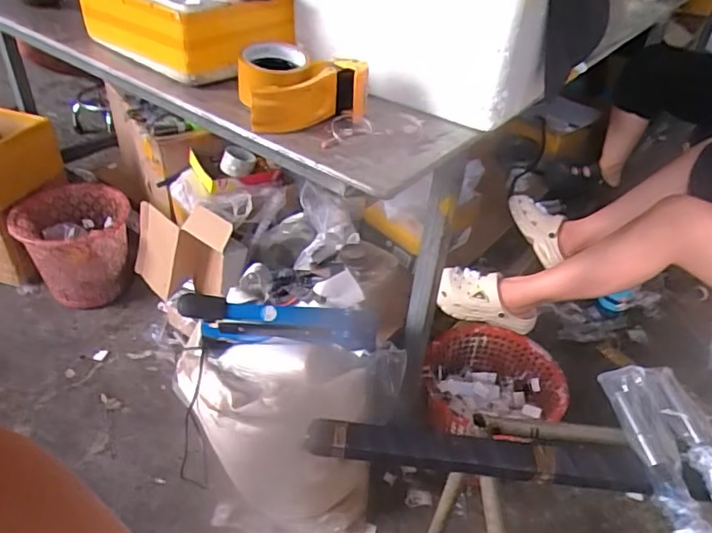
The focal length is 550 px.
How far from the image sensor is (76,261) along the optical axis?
1.38m

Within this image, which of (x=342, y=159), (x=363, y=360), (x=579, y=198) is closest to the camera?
(x=342, y=159)

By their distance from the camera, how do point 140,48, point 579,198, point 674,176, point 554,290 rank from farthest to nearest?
point 579,198
point 674,176
point 554,290
point 140,48

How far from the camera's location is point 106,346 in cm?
139.1

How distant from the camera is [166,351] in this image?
4.555 feet

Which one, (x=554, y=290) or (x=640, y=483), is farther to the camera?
(x=554, y=290)

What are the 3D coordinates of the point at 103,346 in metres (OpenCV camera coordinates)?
(-0.634, 0.203, 1.385)

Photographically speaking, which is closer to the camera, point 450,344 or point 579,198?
point 450,344

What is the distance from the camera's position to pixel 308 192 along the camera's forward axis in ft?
4.50

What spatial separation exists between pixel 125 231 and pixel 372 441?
1.10 meters

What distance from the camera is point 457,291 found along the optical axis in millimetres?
1253

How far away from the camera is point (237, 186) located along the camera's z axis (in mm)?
1381

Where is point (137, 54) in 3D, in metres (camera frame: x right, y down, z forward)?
(-0.299, -0.291, 0.755)

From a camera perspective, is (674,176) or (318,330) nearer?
(318,330)

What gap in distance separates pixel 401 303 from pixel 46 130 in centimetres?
106.7

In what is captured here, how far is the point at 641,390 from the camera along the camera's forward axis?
719mm

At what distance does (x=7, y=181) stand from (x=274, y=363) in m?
1.07

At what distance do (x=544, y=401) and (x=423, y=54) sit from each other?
725mm

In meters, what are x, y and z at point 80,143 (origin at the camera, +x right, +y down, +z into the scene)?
(-1.082, -0.483, 2.161)

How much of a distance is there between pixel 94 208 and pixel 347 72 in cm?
108.9

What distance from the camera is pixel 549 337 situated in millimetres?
1529

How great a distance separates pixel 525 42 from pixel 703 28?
205.0cm

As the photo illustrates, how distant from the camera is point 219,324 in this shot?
92.6 cm
